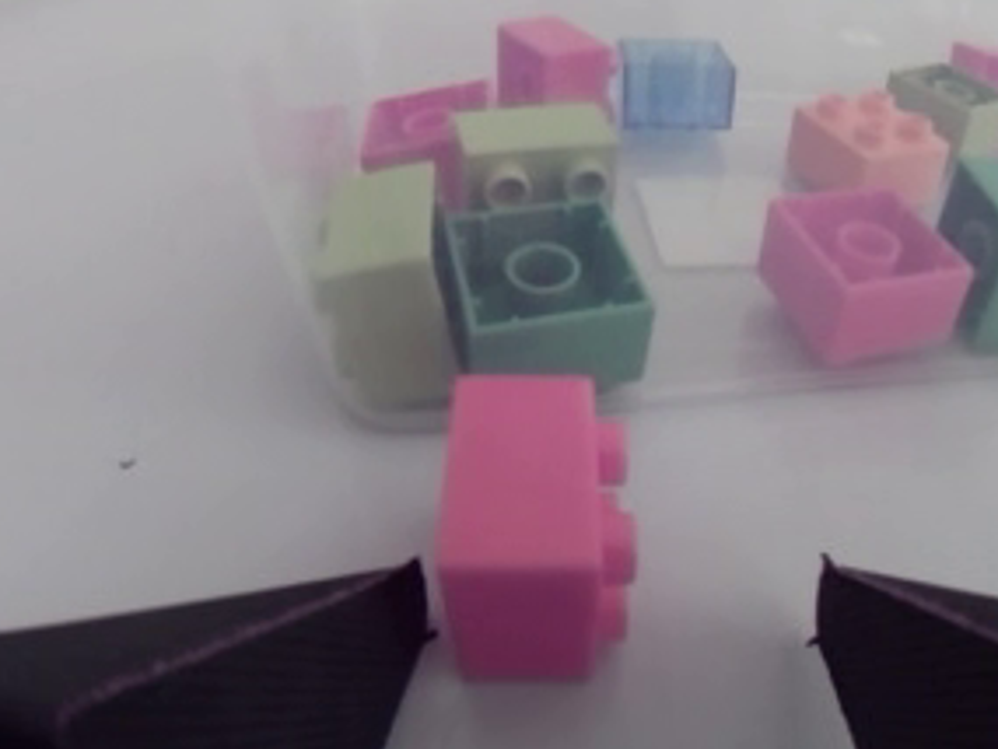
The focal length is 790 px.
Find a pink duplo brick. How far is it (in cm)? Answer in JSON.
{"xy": [523, 523], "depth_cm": 9.1}
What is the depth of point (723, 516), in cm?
13.4
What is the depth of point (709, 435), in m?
0.147
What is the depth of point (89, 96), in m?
0.259
